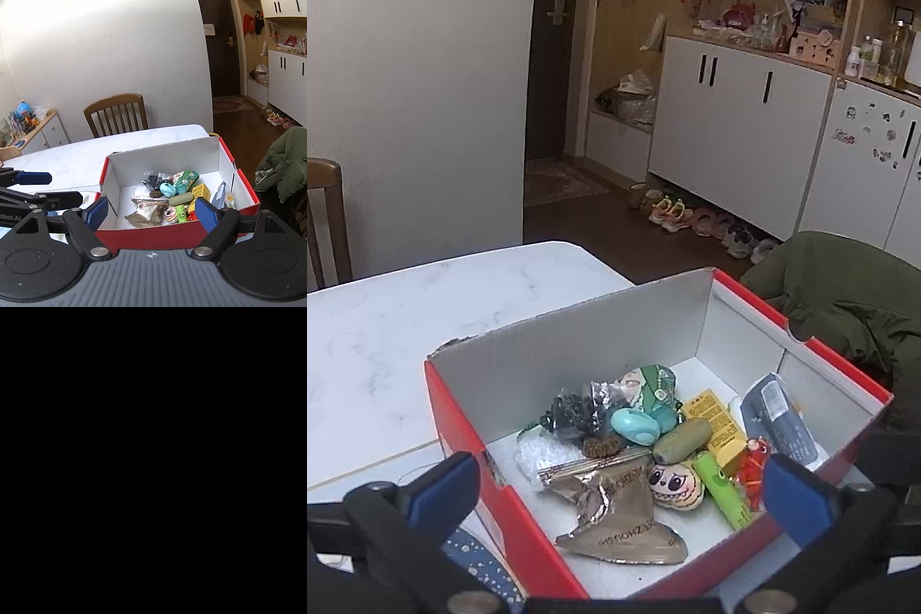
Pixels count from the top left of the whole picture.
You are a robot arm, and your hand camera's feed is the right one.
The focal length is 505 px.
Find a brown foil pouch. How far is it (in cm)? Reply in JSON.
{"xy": [622, 534], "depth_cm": 32.1}
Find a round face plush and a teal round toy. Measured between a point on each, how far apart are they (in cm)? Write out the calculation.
Round face plush: at (676, 486), depth ≈ 35.9 cm
Teal round toy: at (635, 425), depth ≈ 37.7 cm
Offset in the image plane ≈ 5.2 cm
Depth offset = 37.7 - 35.9 = 1.8 cm
Straight-line distance = sqrt(offset in the image plane^2 + depth offset^2) = sqrt(5.2^2 + 1.8^2) = 5.5 cm
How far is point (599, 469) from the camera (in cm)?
35.1
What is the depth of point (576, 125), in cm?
303.6
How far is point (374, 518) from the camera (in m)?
0.08
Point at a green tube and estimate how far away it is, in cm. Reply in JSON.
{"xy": [723, 490], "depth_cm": 35.2}
